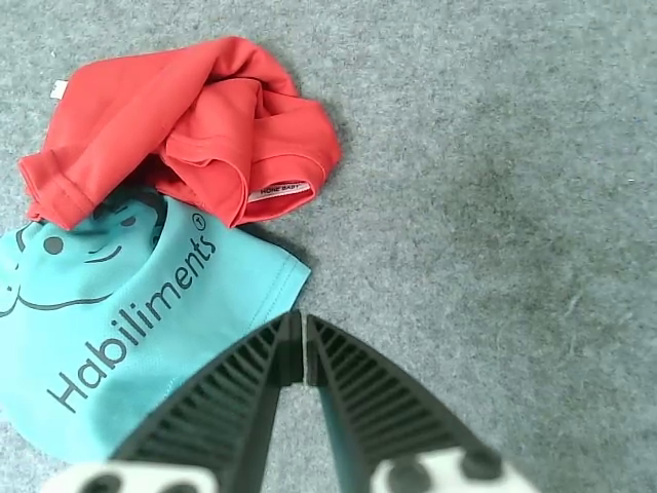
The camera's distance to the spot at x=199, y=70 comes out to 11.0 inches.
In the real scene, the teal shirt at x=114, y=350 and the spot at x=132, y=373 are separated by 0.6 inches, point to point.
Between the spot at x=18, y=224 and the teal shirt at x=114, y=350, the one that lies farther from the camera is the spot at x=18, y=224.
The distance from the camera to the spot at x=579, y=47 is 12.1 inches.
The spot at x=132, y=373 lies at roughly 9.1 inches from the camera.
Comparing how far the spot at x=318, y=427 and the spot at x=24, y=394 are from the camera, the nearer is the spot at x=24, y=394.
Looking through the camera, the spot at x=523, y=119 is about 12.0 inches away.
